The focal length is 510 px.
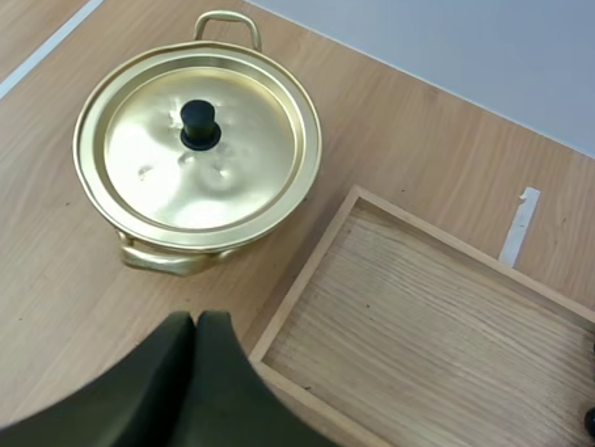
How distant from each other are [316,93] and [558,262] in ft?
0.80

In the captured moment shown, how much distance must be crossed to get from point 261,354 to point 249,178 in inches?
4.56

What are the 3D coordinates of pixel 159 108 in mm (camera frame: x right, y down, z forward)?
(-99, -82, 352)

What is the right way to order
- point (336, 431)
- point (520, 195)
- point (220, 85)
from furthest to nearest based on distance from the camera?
point (520, 195)
point (220, 85)
point (336, 431)

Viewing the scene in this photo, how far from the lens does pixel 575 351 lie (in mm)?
375

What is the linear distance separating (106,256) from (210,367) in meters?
0.32

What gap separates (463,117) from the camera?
465 mm

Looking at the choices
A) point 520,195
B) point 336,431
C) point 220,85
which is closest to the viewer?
point 336,431

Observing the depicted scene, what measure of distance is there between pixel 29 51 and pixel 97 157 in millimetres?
202

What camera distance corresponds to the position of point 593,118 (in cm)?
42.8

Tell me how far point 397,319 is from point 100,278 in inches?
8.63

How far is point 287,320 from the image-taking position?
36.4cm

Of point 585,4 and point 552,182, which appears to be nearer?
point 585,4

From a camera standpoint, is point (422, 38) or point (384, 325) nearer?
point (384, 325)

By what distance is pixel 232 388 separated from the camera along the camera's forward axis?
8.0 cm

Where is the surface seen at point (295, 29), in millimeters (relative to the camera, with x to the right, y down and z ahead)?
(-2, -191, 492)

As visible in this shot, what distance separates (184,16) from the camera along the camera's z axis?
48.6cm

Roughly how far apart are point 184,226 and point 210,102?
0.08 m

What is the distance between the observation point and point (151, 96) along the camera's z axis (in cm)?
35.8

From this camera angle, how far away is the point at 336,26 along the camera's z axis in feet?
1.56

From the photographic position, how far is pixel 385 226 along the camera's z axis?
1.318ft

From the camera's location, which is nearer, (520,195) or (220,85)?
(220,85)

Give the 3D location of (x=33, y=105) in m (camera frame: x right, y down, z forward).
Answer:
(-0.234, -0.104, 0.426)
